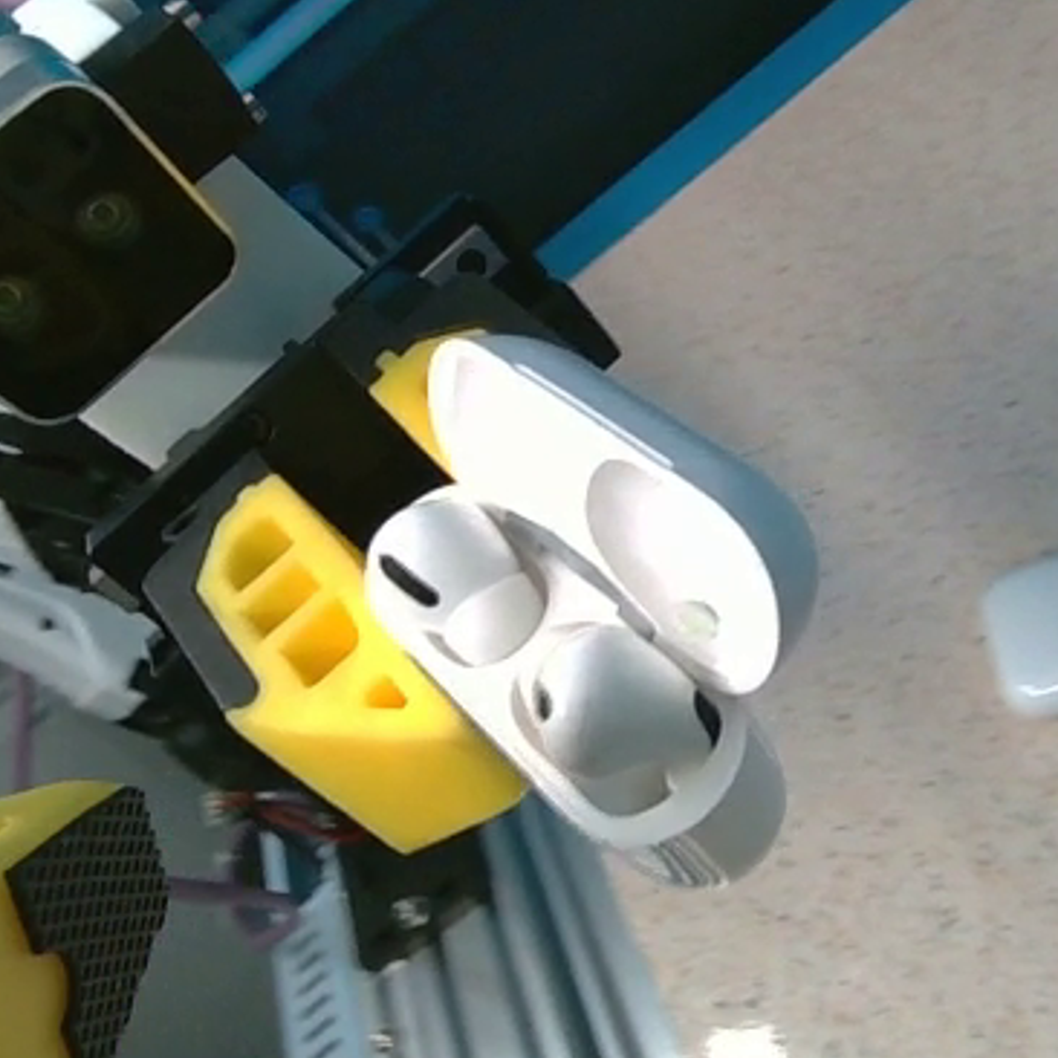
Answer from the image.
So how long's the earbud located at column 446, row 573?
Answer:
2.1 cm or so.
